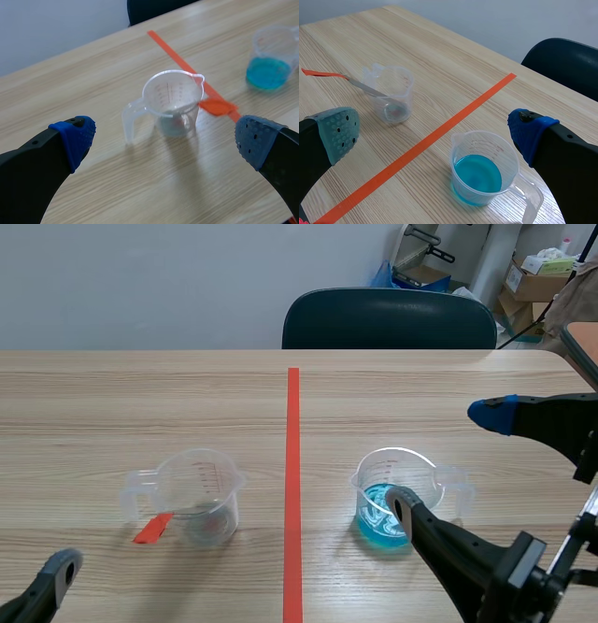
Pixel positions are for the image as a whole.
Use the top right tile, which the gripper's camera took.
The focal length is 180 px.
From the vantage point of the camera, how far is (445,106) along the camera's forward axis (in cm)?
42.1

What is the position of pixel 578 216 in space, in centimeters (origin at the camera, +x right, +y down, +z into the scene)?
(4.9, 4.0, 6.9)

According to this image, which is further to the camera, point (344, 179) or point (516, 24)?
point (516, 24)

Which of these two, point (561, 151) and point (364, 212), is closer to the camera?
point (561, 151)

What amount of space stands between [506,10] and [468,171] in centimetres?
92.5

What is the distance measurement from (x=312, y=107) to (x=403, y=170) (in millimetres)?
256

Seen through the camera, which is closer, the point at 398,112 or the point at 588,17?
the point at 398,112

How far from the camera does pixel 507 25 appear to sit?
99.8cm

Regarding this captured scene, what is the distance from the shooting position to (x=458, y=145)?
0.893 ft

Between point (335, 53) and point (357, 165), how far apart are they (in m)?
0.390

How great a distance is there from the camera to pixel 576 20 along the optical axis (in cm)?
105.0

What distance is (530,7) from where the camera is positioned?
94.9 centimetres

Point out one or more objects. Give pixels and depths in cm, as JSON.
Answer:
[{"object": "thin stirrer", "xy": [364, 87], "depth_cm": 32.6}]

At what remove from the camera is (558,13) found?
99.7cm

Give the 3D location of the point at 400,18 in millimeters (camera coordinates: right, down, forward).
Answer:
(-206, -373, 730)

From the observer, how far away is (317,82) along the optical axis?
444mm

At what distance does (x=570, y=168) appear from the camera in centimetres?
7.1

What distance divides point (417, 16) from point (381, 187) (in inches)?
27.58
